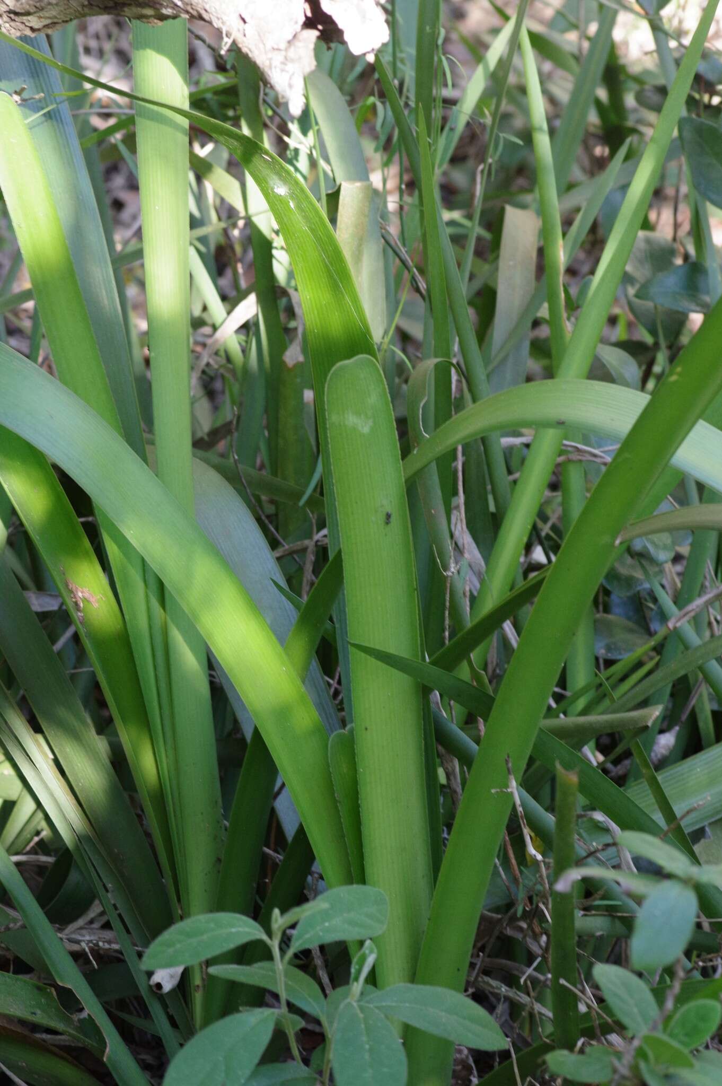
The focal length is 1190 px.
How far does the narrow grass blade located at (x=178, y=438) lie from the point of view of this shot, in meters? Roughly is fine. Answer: 0.65 meters
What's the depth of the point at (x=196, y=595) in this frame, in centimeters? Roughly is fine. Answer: 55 centimeters
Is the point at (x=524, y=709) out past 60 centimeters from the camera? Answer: no
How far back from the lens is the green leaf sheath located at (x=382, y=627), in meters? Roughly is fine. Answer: 0.55 meters
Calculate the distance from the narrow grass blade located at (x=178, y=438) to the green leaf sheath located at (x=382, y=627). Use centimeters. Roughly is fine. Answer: 18 centimeters
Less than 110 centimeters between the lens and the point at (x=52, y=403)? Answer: yes
